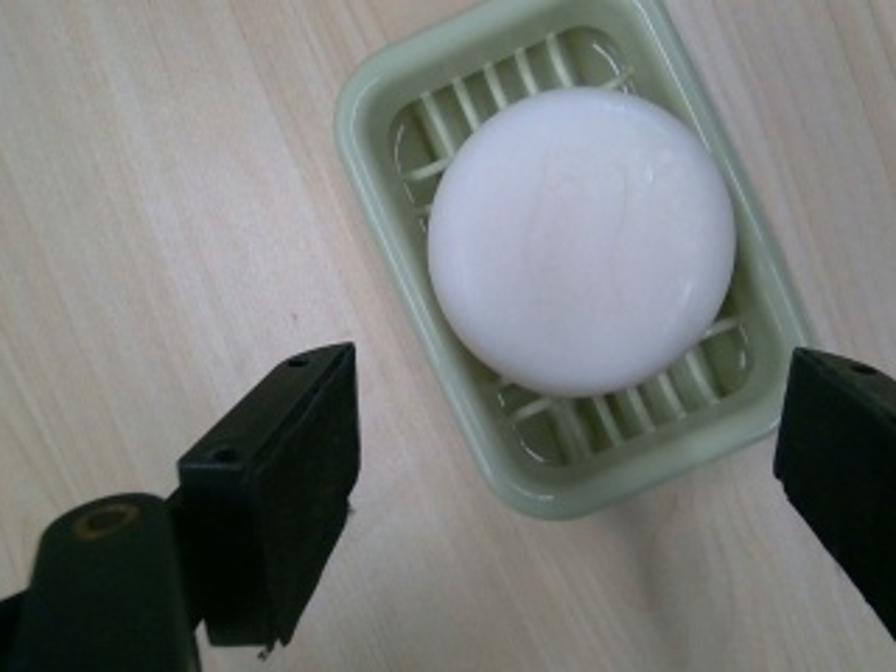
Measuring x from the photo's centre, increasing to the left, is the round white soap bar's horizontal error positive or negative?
negative
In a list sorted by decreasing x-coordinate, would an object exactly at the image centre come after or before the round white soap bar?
after
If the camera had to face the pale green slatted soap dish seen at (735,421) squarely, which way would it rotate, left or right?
right
